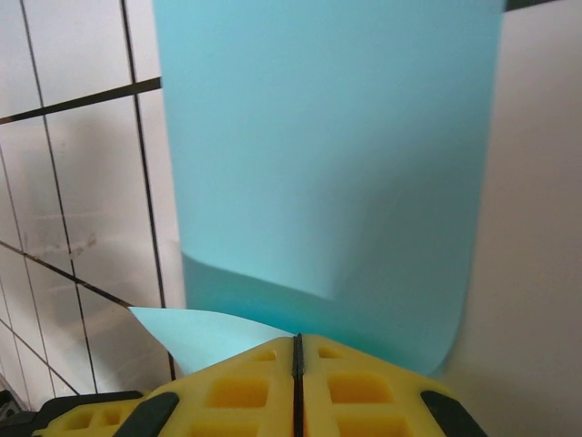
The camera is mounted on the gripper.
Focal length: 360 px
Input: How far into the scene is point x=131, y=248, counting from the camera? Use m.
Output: 0.166 meters.
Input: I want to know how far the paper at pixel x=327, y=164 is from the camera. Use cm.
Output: 9.1 centimeters.
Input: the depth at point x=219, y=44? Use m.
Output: 0.105 meters.
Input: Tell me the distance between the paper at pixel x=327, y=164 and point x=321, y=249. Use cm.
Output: 2.3 centimeters.
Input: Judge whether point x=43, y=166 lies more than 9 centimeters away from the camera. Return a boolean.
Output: True
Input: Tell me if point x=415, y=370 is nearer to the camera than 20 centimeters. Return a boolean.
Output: True
